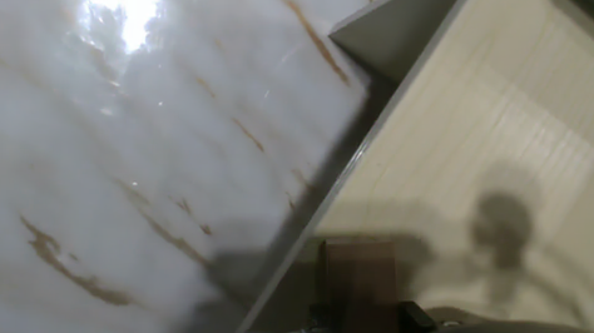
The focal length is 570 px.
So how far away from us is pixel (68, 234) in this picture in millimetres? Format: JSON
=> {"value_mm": 449}
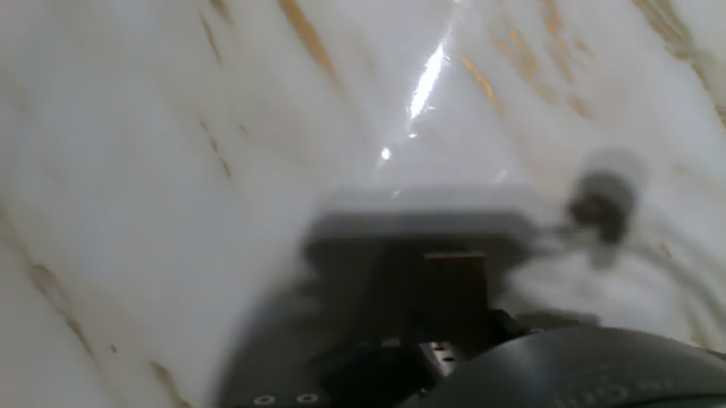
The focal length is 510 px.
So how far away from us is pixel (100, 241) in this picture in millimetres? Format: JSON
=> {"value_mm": 266}
